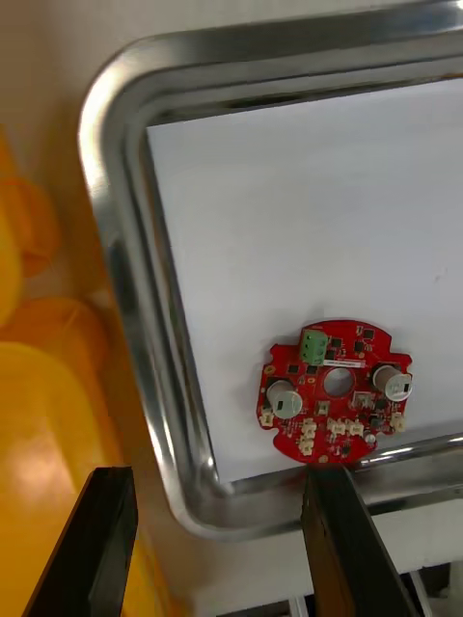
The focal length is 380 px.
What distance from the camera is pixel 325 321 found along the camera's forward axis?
0.211m

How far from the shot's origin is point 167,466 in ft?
0.651

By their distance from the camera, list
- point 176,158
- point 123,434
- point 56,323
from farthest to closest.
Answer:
1. point 123,434
2. point 176,158
3. point 56,323

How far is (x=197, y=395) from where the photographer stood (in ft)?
0.715

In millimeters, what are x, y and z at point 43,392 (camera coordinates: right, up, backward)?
(-64, -34, -135)

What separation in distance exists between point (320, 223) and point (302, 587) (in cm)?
27.8

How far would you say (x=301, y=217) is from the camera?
0.190m

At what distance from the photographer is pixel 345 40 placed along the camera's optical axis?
0.139 metres

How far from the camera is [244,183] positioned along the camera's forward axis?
7.16 inches

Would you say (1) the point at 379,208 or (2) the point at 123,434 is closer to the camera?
(1) the point at 379,208

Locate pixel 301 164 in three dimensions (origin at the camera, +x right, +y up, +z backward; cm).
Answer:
(3.8, 6.5, -18.2)

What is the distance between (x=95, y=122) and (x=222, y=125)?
58mm

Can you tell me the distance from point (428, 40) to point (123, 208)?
13.7 cm

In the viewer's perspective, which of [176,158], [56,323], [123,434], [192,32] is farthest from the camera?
[123,434]

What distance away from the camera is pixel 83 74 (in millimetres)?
160

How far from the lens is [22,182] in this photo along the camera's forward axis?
0.544ft

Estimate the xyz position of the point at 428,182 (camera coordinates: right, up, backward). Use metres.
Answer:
(0.105, 0.060, -0.192)

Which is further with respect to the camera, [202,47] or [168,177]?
[168,177]

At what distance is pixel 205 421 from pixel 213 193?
0.131 m

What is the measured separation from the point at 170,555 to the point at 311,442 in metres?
0.136

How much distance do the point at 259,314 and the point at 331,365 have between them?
0.172ft

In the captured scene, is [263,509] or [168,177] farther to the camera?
[263,509]

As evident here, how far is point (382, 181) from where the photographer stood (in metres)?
0.189
